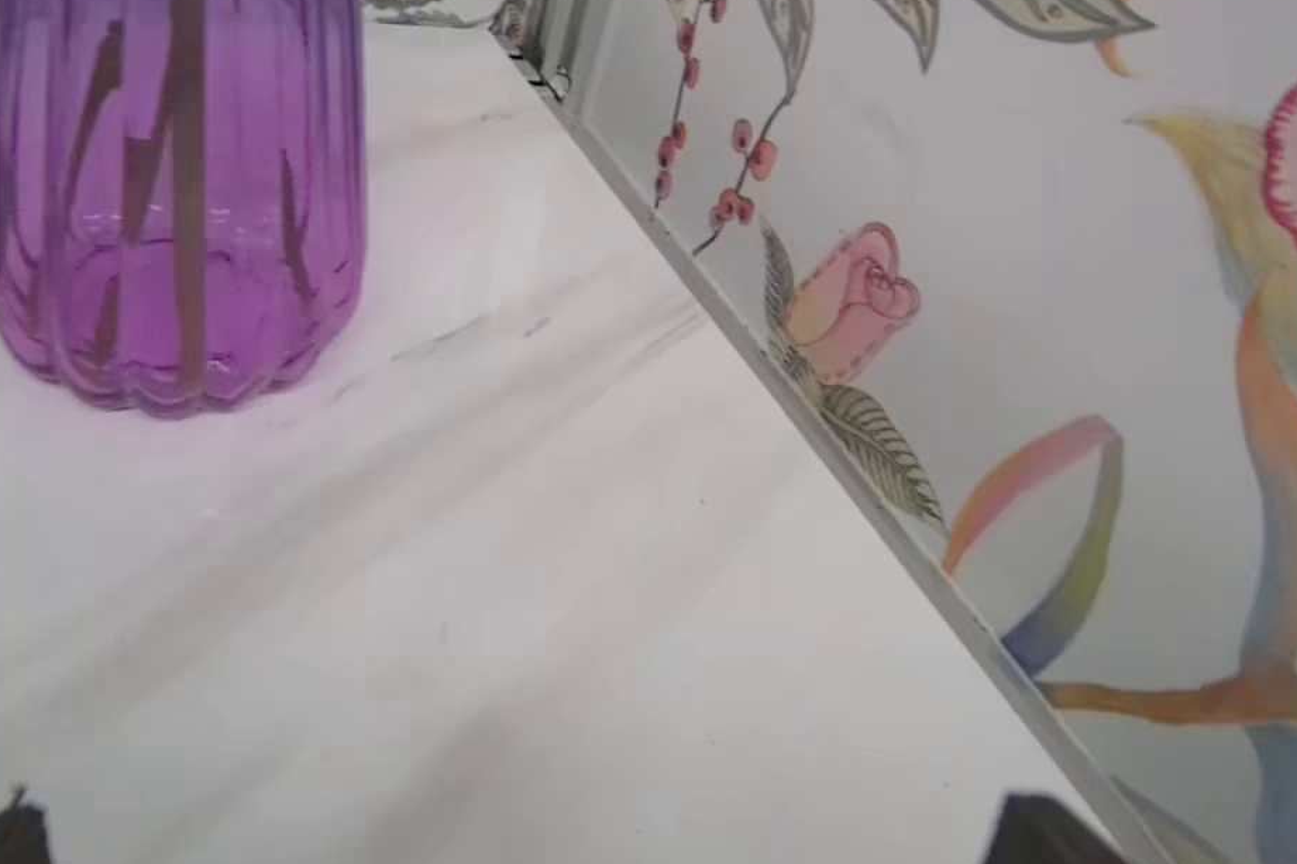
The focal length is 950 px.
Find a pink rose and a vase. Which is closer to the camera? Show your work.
Pink rose: pixel (860, 299), depth: about 37.9 cm
Vase: pixel (165, 136), depth: about 20.8 cm
Comparison: 20.8 < 37.9
Closer: vase
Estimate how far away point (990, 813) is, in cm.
22.4
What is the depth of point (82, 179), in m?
0.215
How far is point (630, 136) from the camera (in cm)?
50.1
